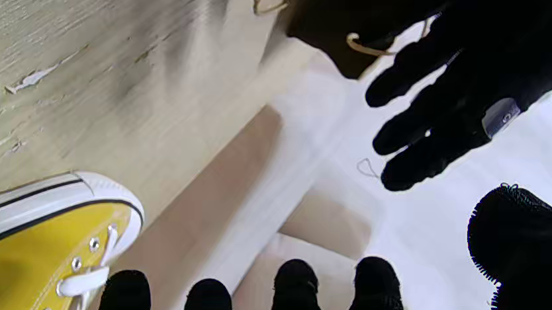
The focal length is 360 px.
[request] I'd like the distance from the camera to the point at (67, 163).
[reply] 23 cm
[request] Between the point at (21, 61) and the point at (10, 185), how much farther out is the latter?
[reply] 5 cm
[request] How much extra depth does the point at (341, 262) have over the point at (382, 88)?
[reply] 22 cm
